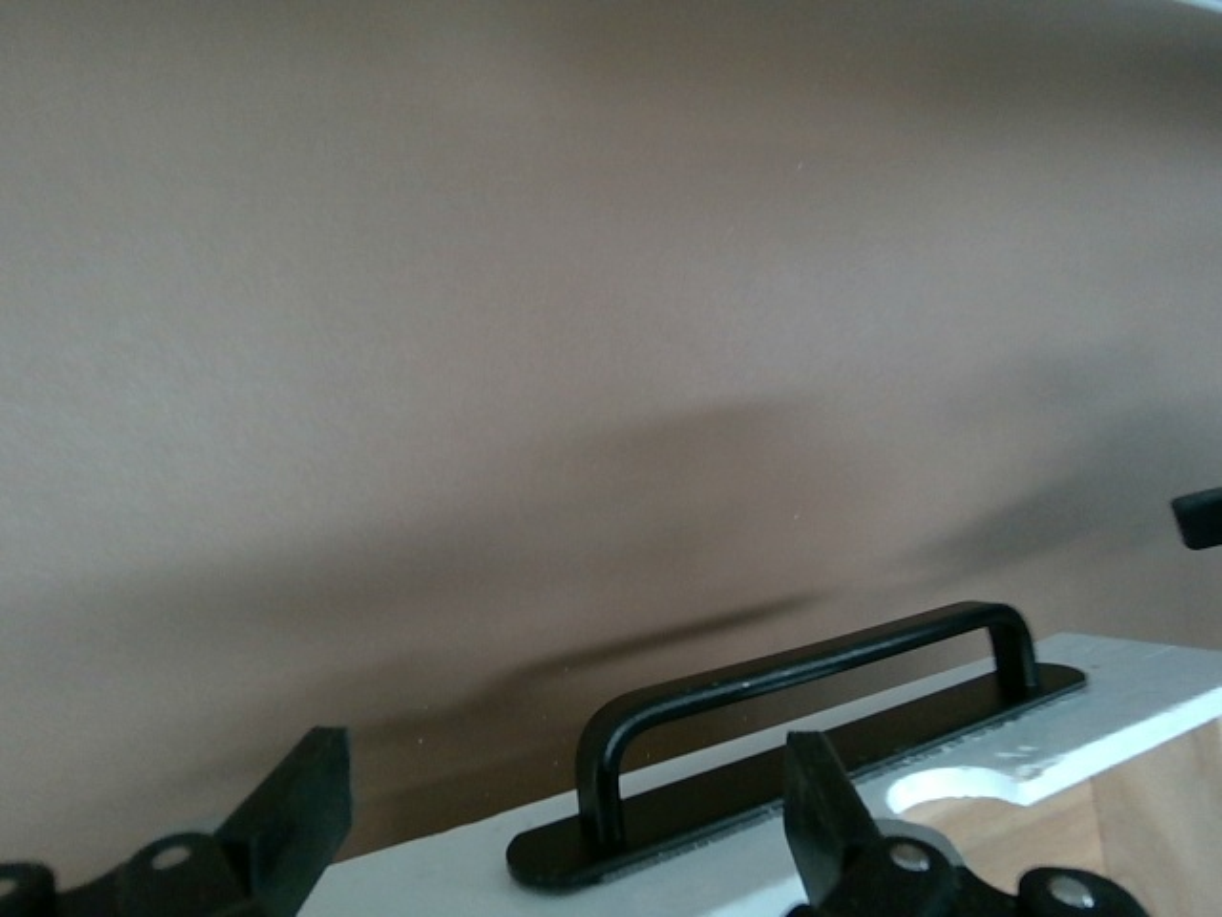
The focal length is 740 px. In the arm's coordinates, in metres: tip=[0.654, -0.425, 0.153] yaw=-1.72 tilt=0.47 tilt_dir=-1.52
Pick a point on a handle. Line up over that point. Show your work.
Handle: pixel (669, 702)
Where the gripper would land: (426, 623)
Gap right in the picture ≈ 0.047 m
Gap up in the picture ≈ -0.008 m
Picture right, in the arm's axes = (cos(yaw), sin(yaw)) = (cos(-1.72), sin(-1.72)) = (-0.149, -0.989)
Picture up, in the arm's axes = (-sin(yaw), cos(yaw)) = (0.989, -0.149)
Move = gap right × picture right + gap up × picture up = 0.047 × (-0.149, -0.989) + (-0.008) × (0.989, -0.149) = (-0.015, -0.045) m
New position = tip + move = (0.654, -0.425) + (-0.015, -0.045) = (0.639, -0.470) m
Distance to move = √((-0.015)² + (-0.045)²) = 0.047 m
Lined up before moving (within 0.02 m)? 0.047 ≥ 0.02, so no
